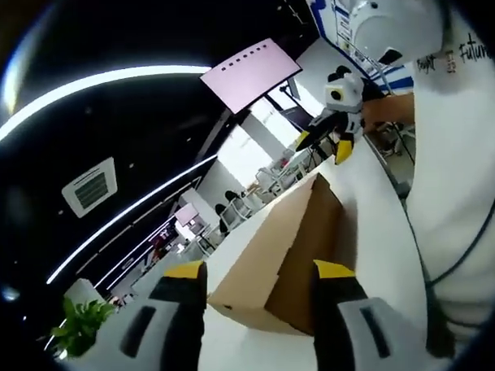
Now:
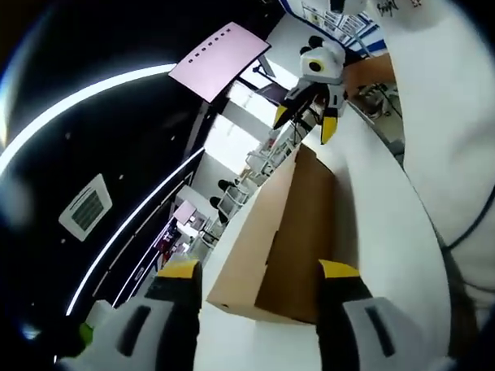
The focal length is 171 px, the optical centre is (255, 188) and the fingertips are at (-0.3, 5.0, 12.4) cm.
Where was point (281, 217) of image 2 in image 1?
[295, 237]
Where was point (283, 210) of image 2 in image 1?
[296, 231]
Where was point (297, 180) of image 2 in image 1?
[310, 206]
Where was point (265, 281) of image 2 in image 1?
[275, 289]
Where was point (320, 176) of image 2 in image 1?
[330, 205]
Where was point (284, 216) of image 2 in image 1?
[297, 236]
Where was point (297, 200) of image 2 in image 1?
[308, 224]
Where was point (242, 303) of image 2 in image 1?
[249, 306]
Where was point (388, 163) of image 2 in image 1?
[393, 203]
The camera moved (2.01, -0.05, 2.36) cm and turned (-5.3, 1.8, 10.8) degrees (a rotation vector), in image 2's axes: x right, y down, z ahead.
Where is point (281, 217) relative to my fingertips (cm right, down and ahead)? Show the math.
In image 1: (295, 237)
Lens distortion: too large to triangulate
Depth by eye ≈ 18.7 cm
Right of the camera = (x − centre x) × depth ÷ focal length = (281 − 255) × 18.7 ÷ 171 = 2.8 cm
Down from the camera = (y − centre y) × depth ÷ focal length = (217 − 188) × 18.7 ÷ 171 = 3.2 cm
Offset = (right, down, depth) − fingertips = (2.8, 3.2, 18.7) − (-0.3, 5.0, 12.4) = (3.1, -1.8, 6.3) cm
Between the fingers? no
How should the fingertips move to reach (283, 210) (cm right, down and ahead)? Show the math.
In image 1: (296, 231)
Lens distortion: too large to triangulate
Depth by eye ≈ 19.8 cm
Right of the camera = (x − centre x) × depth ÷ focal length = (283 − 255) × 19.8 ÷ 171 = 3.2 cm
Down from the camera = (y − centre y) × depth ÷ focal length = (210 − 188) × 19.8 ÷ 171 = 2.5 cm
Offset = (right, down, depth) − fingertips = (3.2, 2.5, 19.8) − (-0.3, 5.0, 12.4) = (3.5, -2.5, 7.4) cm
Between the fingers? no
